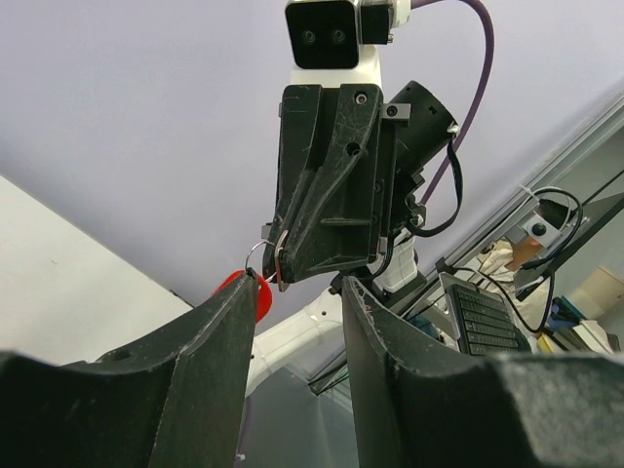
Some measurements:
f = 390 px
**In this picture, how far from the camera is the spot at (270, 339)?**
0.541 metres

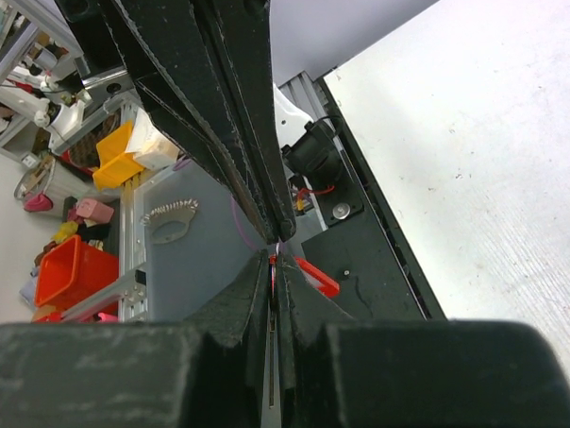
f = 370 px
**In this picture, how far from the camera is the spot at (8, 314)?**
2.046 metres

